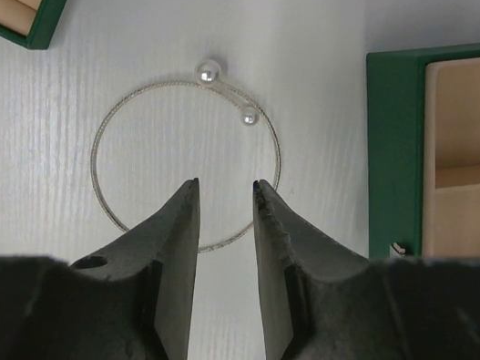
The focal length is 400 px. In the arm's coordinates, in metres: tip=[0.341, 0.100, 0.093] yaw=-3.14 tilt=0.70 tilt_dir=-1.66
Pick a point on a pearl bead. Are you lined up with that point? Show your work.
Pearl bead: at (208, 68)
Spot straight below the gripper: (216, 143)
Gap right in the picture ≈ -0.005 m
Gap up in the picture ≈ 0.043 m
Picture right, in the arm's axes = (cos(yaw), sin(yaw)) = (cos(-3.14), sin(-3.14)) = (-1.000, -0.002)
Picture up, in the arm's axes = (-sin(yaw), cos(yaw)) = (0.002, -1.000)
Move = gap right × picture right + gap up × picture up = -0.005 × (-1.000, -0.002) + 0.043 × (0.002, -1.000) = (0.005, -0.043) m
Target = tip + move = (0.341, 0.100) + (0.005, -0.043) = (0.346, 0.057) m
Distance to move = √(0.005² + (-0.043)²) = 0.043 m
Lined up (within 0.02 m)? 0.043 ≥ 0.02, so no
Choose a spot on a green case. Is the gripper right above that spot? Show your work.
Green case: at (36, 41)
Spot straight below the gripper: (216, 143)
Gap right in the picture ≈ -0.091 m
Gap up in the picture ≈ 0.057 m
Picture right, in the arm's axes = (cos(yaw), sin(yaw)) = (cos(-3.14), sin(-3.14)) = (-1.000, -0.002)
Picture up, in the arm's axes = (-sin(yaw), cos(yaw)) = (0.002, -1.000)
Move = gap right × picture right + gap up × picture up = -0.091 × (-1.000, -0.002) + 0.057 × (0.002, -1.000) = (0.091, -0.057) m
Target = tip + move = (0.341, 0.100) + (0.091, -0.057) = (0.432, 0.043) m
Distance to move = √(0.091² + (-0.057)²) = 0.107 m
Lined up (within 0.02 m)? 0.107 ≥ 0.02, so no
